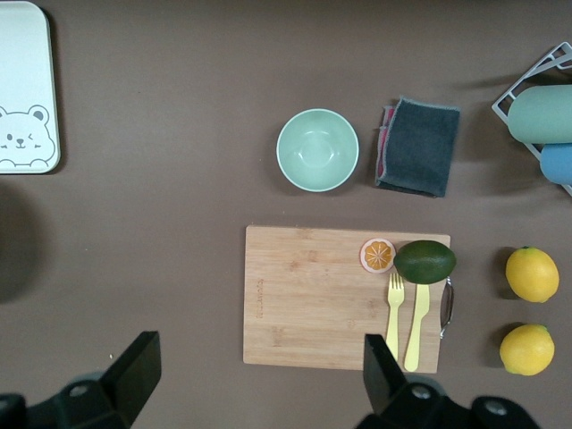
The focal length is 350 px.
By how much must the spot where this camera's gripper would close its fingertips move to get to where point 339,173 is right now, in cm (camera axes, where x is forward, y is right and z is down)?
(36.6, 8.9, -12.4)

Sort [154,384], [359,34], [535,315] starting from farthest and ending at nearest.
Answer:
1. [535,315]
2. [359,34]
3. [154,384]

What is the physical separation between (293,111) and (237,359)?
0.435 m

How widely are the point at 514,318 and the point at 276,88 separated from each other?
551mm

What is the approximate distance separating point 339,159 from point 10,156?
0.548 meters

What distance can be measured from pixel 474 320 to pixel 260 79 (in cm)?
53.4

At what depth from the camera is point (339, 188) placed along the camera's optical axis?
565 mm

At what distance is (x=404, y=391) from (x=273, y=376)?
55.2cm

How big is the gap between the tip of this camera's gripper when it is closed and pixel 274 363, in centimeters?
47.0

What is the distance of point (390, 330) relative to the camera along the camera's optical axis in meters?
0.571

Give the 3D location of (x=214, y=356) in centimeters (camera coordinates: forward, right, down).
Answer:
(60.6, -12.9, 24.7)

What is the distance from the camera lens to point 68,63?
22.08 inches

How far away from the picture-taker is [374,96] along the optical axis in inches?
21.57

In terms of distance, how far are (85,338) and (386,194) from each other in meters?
0.582

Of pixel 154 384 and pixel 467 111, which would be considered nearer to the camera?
pixel 154 384

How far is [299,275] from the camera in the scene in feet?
1.869

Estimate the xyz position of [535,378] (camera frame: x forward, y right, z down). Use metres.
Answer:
(0.588, 0.425, 0.279)

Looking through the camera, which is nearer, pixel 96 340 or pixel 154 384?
pixel 154 384

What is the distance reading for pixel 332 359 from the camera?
58.5 centimetres

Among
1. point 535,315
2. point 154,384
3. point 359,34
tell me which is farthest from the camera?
point 535,315

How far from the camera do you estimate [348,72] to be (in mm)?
545

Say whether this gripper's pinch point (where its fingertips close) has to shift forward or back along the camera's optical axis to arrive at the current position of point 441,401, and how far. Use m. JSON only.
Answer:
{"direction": "back", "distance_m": 0.063}

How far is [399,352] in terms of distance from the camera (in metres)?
0.576

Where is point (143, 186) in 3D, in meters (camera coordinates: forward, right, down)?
(0.578, -0.243, -0.050)

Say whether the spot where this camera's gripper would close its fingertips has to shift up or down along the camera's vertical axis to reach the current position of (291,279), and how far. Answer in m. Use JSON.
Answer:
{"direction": "down", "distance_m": 0.045}

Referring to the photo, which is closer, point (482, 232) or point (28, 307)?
point (482, 232)

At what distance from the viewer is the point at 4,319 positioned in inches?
24.06
